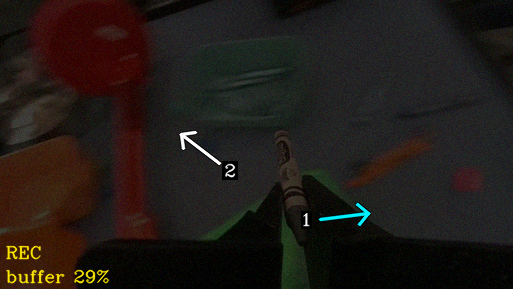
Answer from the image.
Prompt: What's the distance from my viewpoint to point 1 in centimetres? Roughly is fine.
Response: Looks like 26 cm.

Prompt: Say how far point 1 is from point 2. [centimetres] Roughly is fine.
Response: roughly 26 cm

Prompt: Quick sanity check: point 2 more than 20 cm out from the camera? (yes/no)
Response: Yes

